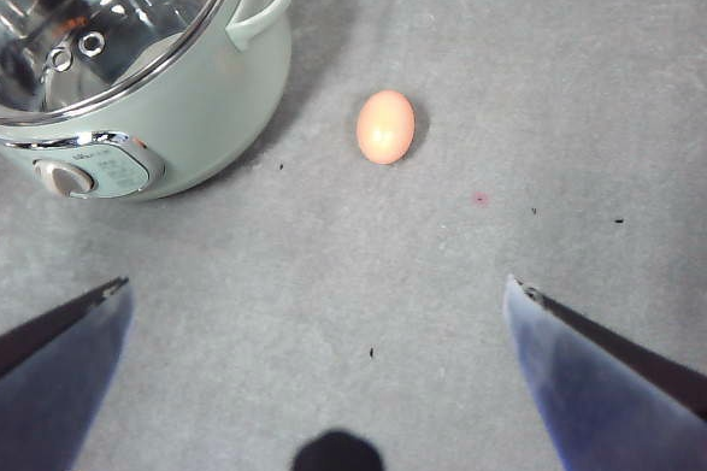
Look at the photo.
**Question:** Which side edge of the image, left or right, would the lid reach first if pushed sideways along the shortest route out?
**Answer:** Left

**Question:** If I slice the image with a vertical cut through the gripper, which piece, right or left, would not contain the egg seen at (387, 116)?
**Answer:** Left

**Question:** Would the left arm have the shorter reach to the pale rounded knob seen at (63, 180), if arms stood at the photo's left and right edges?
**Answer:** Yes

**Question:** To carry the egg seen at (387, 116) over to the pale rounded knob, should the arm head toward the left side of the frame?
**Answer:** Yes

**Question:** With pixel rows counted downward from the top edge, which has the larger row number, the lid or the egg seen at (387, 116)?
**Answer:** The egg

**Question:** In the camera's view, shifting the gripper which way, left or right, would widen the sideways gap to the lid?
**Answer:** Right

